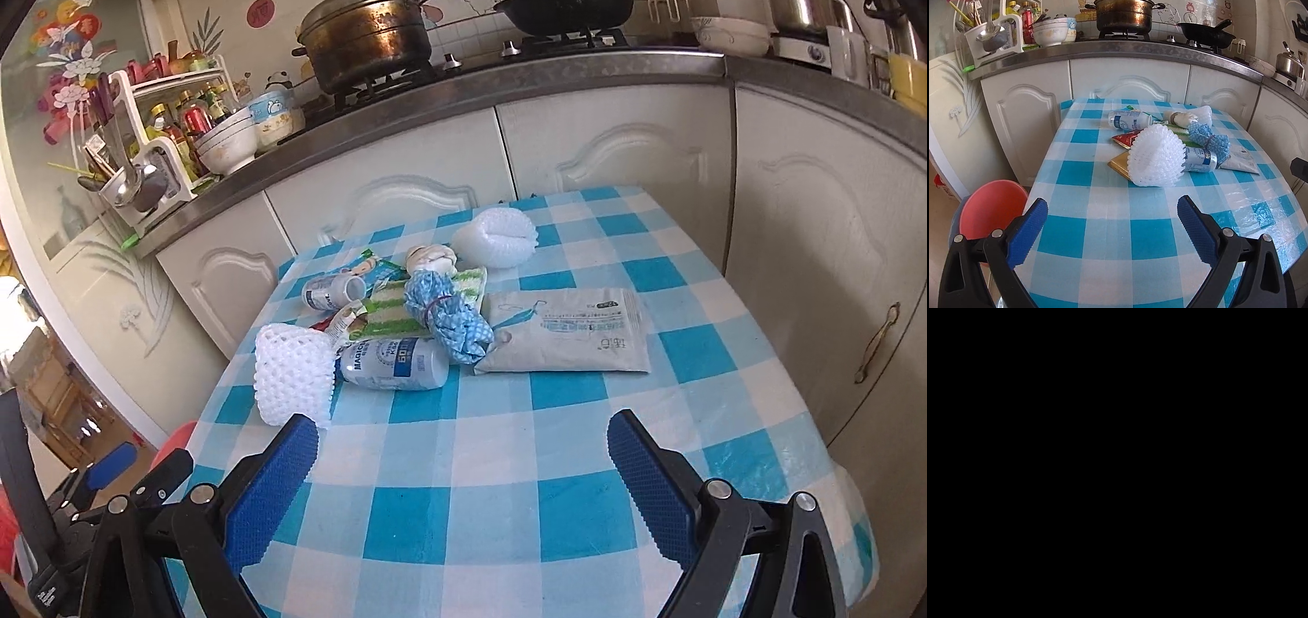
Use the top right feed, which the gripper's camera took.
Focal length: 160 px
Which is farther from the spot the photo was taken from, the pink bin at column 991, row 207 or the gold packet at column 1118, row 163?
It would be the pink bin.
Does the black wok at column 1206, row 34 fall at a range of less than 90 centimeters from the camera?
Yes
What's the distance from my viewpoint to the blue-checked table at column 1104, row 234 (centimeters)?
Estimated at 17.9 centimeters.
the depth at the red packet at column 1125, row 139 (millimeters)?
Somewhere near 310 millimeters.
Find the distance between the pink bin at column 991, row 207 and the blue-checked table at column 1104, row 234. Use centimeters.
The distance is about 37.0 centimeters.
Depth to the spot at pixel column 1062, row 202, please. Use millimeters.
The camera is 210 millimeters from the spot at pixel column 1062, row 202.
